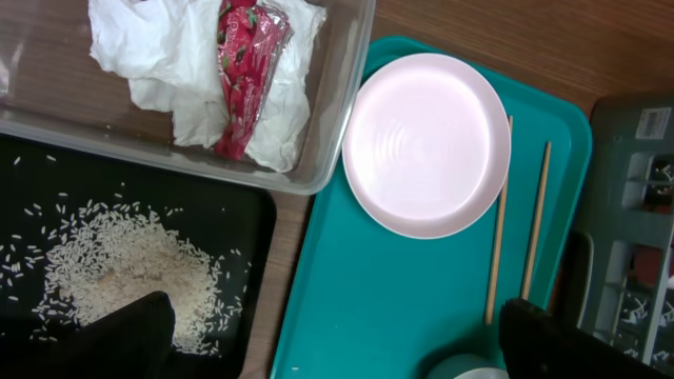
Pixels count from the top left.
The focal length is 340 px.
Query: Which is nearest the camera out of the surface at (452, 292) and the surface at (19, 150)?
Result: surface at (19, 150)
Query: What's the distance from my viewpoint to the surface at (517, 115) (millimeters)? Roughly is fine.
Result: 389
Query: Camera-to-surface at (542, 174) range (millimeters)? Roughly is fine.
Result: 402
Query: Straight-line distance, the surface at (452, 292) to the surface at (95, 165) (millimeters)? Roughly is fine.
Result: 379
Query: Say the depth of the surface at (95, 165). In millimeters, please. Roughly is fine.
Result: 295
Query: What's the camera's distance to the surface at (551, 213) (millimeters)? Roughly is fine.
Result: 410
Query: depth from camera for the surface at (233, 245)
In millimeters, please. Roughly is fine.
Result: 328
